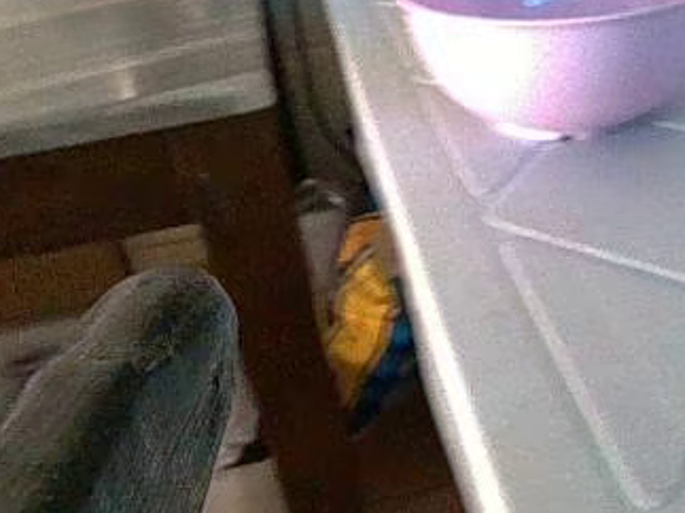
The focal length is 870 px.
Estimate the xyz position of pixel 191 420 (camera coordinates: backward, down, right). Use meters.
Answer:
(-0.089, 0.017, -0.015)

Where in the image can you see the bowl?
(567, 22)

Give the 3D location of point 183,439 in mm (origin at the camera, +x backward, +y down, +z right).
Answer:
(-86, 18, -15)

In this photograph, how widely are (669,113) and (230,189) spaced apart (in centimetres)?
28.2

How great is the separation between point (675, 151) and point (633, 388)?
0.15 m

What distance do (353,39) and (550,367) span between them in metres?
0.36

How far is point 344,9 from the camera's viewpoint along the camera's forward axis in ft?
2.01

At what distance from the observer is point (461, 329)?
10.42 inches

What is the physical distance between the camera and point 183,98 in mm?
506

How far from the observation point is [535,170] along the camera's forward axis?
34.9 cm

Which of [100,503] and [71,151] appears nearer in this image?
[100,503]

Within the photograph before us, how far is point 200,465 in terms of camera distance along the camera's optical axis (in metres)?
0.09

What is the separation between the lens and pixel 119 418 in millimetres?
73

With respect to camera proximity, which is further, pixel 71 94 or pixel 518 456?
pixel 71 94

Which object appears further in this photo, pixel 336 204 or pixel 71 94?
pixel 336 204

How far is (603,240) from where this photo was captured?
0.961 ft

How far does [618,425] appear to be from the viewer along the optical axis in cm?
21.5

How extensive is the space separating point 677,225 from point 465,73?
0.344 feet
